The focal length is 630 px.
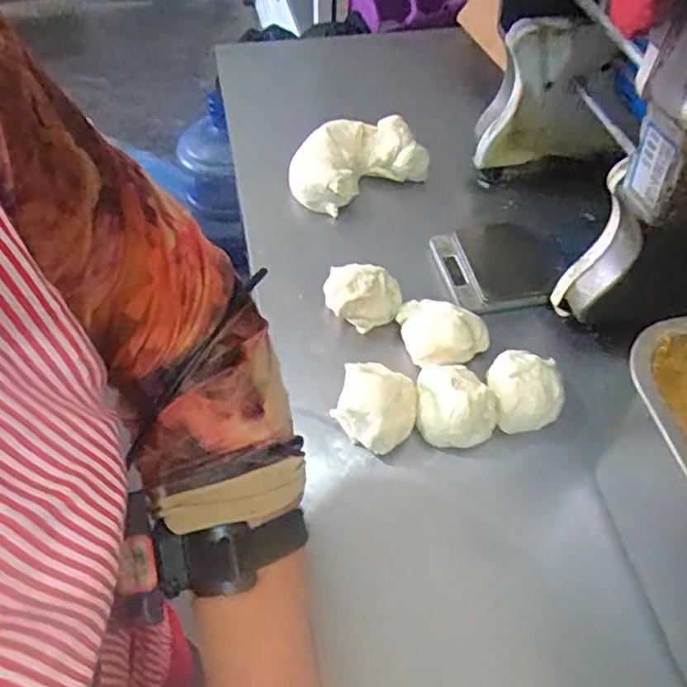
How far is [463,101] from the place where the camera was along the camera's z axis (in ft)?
2.542

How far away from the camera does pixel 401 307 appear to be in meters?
0.596

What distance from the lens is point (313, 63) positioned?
2.940 ft

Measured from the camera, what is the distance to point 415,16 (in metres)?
0.946

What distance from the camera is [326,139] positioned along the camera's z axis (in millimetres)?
712

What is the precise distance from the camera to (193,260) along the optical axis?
326mm

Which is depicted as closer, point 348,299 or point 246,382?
point 246,382

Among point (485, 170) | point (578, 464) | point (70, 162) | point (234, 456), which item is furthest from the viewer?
point (485, 170)

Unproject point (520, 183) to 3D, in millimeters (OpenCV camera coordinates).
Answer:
(209, -188, 744)

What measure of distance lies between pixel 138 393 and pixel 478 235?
1.776 ft

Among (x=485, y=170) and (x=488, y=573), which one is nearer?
(x=488, y=573)

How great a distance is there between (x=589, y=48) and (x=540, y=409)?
37.7 cm

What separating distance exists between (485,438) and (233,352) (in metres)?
0.274

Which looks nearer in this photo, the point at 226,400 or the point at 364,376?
the point at 226,400

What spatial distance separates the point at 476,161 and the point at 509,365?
0.297 metres

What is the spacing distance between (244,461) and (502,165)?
53.6 centimetres

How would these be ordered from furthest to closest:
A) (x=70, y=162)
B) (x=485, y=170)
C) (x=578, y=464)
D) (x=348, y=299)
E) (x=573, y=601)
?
(x=485, y=170) > (x=348, y=299) > (x=578, y=464) > (x=573, y=601) > (x=70, y=162)

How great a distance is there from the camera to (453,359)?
570 mm

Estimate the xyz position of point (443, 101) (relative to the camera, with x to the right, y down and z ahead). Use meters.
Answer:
(0.125, -0.302, 0.789)

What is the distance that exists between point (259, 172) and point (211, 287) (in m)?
0.630

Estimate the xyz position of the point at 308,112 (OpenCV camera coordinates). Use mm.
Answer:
(-47, -311, 851)

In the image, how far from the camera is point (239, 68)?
90.2 centimetres

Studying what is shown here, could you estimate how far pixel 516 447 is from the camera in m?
0.538
